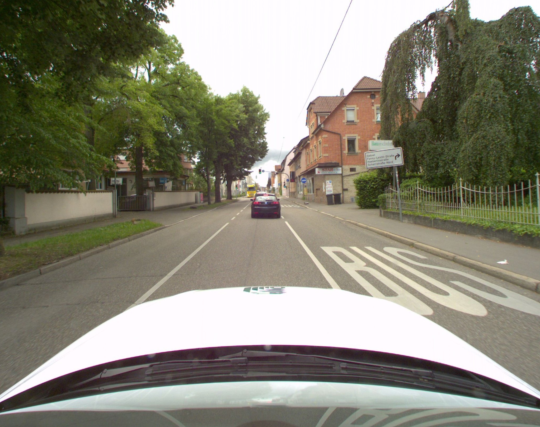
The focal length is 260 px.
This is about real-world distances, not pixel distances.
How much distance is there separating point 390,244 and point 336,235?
5.74 ft

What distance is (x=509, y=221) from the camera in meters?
6.93

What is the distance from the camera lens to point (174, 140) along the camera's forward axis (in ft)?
66.2

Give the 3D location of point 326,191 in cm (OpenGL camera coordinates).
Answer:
(554, 222, -2533)

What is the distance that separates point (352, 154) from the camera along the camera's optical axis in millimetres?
25134

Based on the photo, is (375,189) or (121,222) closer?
(121,222)

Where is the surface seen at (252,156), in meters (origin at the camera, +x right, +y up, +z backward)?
(-3.34, 10.52, -47.08)

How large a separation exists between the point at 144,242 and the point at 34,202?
644 centimetres

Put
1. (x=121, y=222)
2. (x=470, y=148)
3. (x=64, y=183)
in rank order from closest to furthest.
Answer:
1. (x=470, y=148)
2. (x=64, y=183)
3. (x=121, y=222)

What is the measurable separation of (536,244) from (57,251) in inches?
440

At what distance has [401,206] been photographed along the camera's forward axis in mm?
11862

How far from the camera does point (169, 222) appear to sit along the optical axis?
13754mm

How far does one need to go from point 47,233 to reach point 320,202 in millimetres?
22910

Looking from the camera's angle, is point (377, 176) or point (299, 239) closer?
point (299, 239)

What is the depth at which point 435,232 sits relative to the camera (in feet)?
28.0

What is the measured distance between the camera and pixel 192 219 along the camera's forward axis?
15.6m

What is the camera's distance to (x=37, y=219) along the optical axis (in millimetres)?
10808

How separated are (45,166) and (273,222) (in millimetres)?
9716

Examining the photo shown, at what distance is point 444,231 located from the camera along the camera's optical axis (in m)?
8.74

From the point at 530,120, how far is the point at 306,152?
25.5m

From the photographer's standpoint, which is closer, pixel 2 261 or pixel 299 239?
pixel 2 261

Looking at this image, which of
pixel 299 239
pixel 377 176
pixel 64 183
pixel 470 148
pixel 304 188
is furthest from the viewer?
pixel 304 188

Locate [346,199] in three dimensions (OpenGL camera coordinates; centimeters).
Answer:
(745, 140, -2544)
